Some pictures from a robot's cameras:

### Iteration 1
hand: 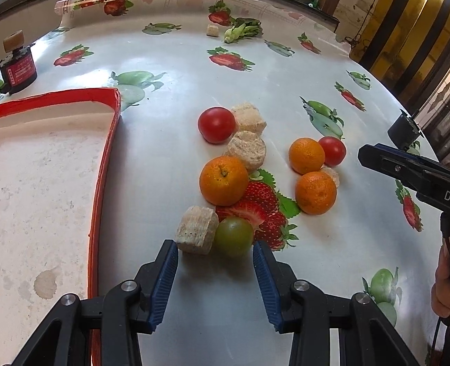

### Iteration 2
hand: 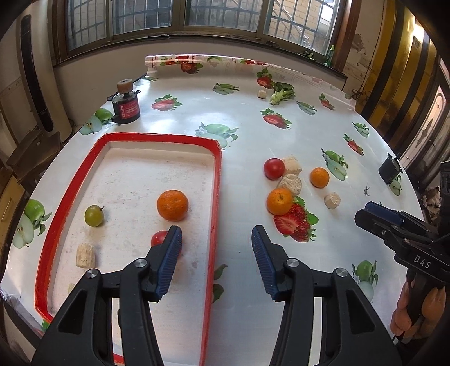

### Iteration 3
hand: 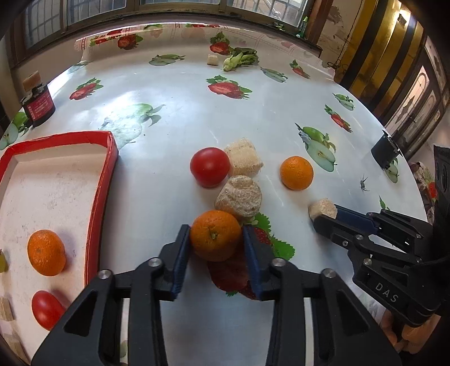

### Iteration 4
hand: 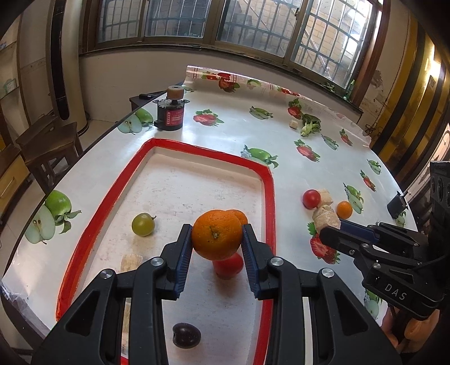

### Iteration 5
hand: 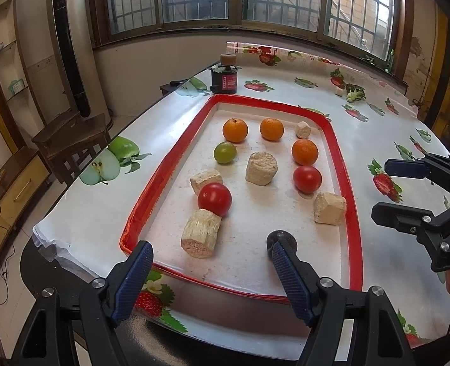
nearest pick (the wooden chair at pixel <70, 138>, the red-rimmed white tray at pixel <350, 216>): The red-rimmed white tray.
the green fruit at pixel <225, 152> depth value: 23cm.
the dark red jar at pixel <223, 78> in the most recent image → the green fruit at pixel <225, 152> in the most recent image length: 24cm.
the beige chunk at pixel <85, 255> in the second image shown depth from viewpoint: 14cm.
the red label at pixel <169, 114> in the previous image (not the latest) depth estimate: 32cm.
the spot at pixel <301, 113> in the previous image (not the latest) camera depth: 56cm.
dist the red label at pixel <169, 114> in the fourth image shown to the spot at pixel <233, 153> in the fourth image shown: 15cm.
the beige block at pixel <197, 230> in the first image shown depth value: 12cm.
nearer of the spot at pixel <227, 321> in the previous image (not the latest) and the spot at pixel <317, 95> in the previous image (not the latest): The spot at pixel <227, 321> in the previous image (not the latest).
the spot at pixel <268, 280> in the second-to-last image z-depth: 7cm.
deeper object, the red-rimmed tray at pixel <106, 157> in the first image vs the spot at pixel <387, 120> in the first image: The spot at pixel <387, 120> in the first image.
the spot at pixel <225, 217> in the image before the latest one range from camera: 11cm.
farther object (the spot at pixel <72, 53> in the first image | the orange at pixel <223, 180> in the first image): The spot at pixel <72, 53> in the first image.
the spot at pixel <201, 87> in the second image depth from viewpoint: 46cm.
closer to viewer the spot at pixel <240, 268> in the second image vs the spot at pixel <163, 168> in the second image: The spot at pixel <240, 268> in the second image.
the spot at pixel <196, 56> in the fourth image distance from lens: 106cm.
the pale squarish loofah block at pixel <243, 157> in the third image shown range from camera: 14cm.
